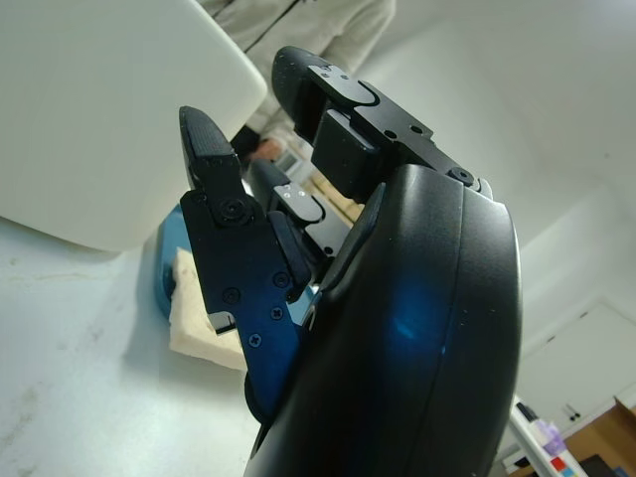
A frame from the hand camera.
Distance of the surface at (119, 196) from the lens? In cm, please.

18.6 cm from the camera.

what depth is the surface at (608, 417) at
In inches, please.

81.6 in, roughly.

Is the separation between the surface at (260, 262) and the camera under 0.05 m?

No

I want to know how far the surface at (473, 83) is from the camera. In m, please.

Close to 3.269 m.

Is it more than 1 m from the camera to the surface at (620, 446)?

Yes

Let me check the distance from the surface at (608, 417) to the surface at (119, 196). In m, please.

~3.294 m

